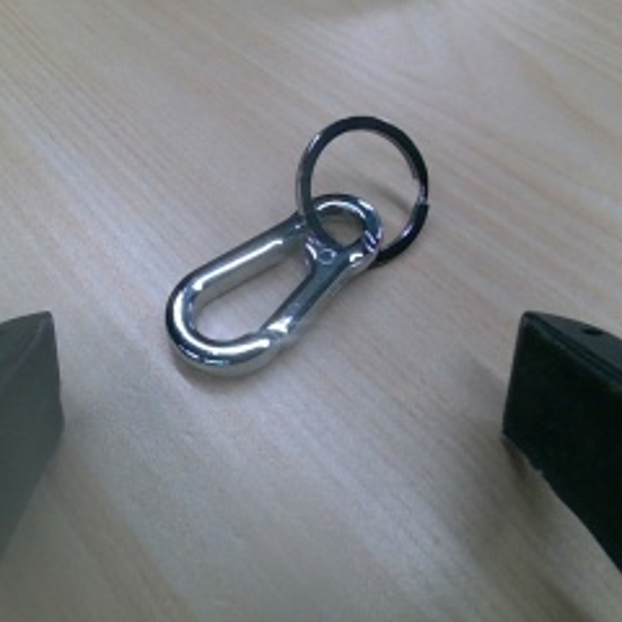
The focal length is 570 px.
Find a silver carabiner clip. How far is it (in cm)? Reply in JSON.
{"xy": [229, 356], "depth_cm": 10.3}
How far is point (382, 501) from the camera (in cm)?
9.6
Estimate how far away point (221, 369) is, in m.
0.10
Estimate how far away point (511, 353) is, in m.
0.11
